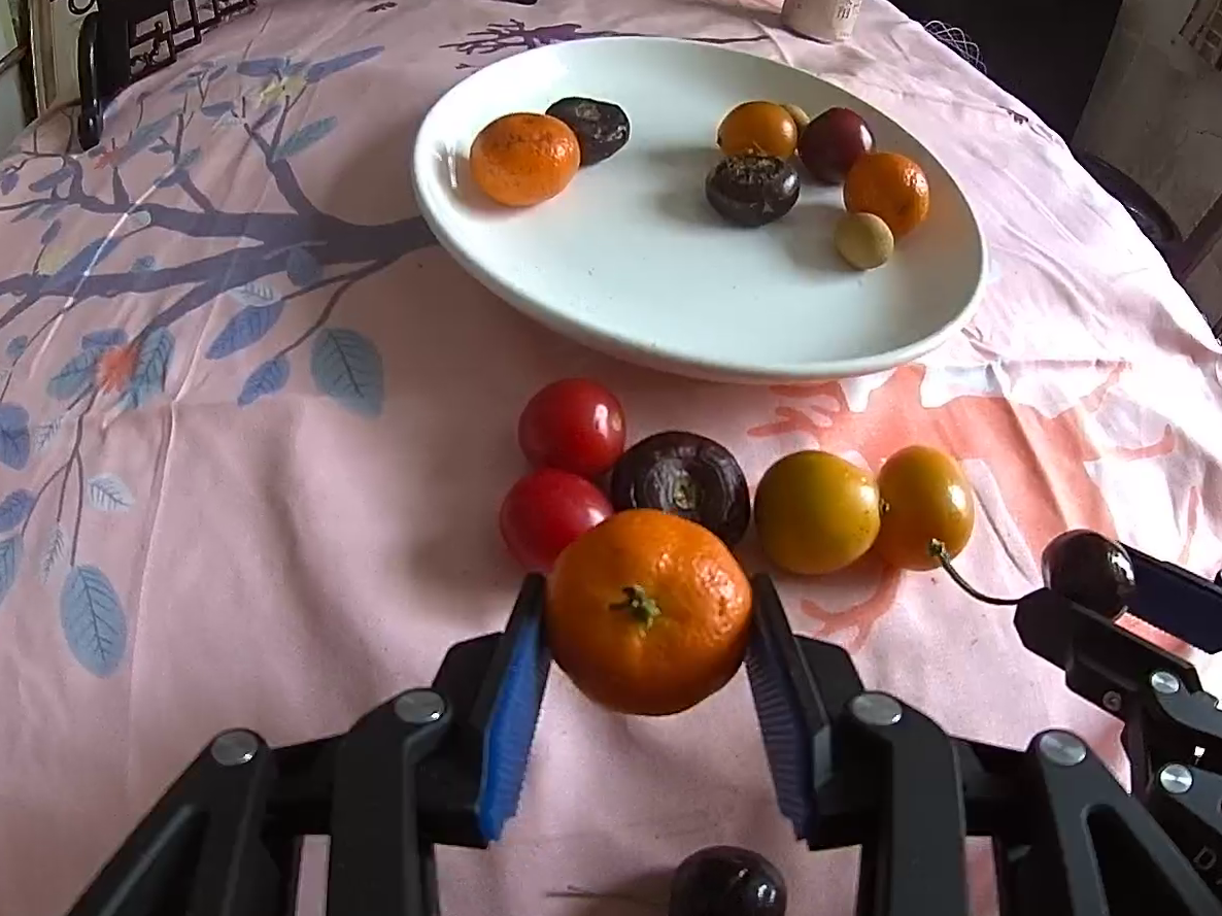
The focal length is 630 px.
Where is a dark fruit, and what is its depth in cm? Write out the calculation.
Location: (682, 480)
Edges: (618, 460), (749, 502)
Apparent size = √((749 - 618)² + (502 - 460)²) = 138 px
Real size ≈ 3.9 cm
Distance from the camera = focal length × real size / apparent size = 630 × 3.9 / 138 = 17.8 cm
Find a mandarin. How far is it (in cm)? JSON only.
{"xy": [648, 611], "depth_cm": 10.0}
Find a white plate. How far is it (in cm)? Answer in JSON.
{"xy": [646, 310], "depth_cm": 22.9}
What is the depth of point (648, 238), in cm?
25.5
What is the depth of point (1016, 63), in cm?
128.7
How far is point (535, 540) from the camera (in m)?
0.157
